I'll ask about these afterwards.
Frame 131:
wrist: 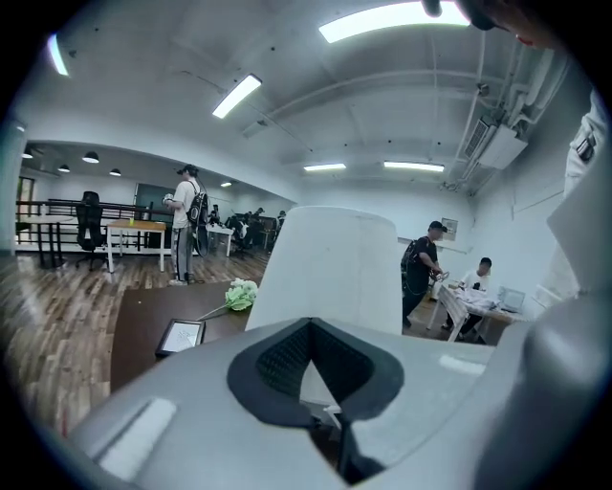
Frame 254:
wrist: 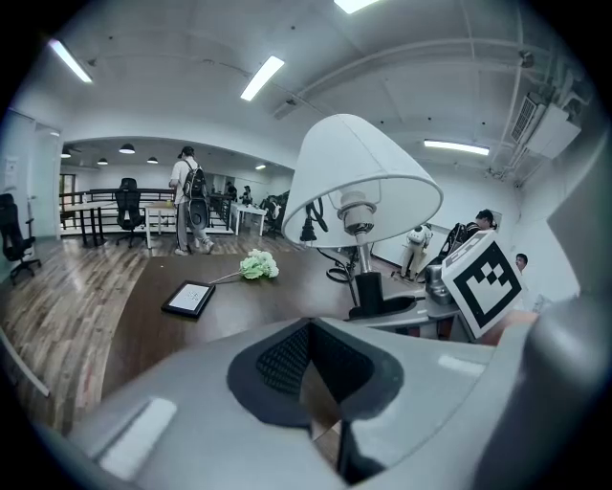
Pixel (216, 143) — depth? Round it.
8ft

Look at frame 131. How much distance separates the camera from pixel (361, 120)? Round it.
7ft

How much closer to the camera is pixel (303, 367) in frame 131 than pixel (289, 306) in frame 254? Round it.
1ft

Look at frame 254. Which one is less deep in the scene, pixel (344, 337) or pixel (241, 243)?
pixel (344, 337)

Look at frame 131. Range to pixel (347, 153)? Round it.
10ft

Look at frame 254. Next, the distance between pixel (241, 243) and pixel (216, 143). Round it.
8ft

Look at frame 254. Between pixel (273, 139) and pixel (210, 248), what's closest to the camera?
pixel (210, 248)

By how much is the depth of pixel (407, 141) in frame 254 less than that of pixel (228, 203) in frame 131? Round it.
5ft

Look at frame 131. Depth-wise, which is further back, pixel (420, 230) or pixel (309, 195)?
pixel (309, 195)

